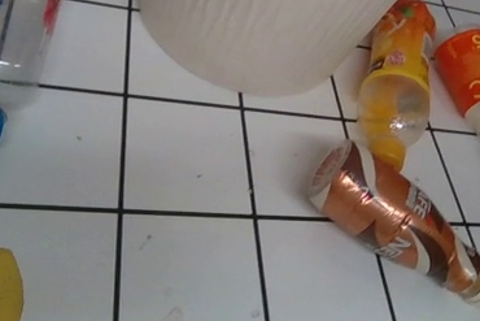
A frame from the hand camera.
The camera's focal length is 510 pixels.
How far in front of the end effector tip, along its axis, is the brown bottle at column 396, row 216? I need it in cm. about 21.9 cm
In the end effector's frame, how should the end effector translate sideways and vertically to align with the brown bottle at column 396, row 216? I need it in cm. right by 10.1 cm, then down by 17.2 cm
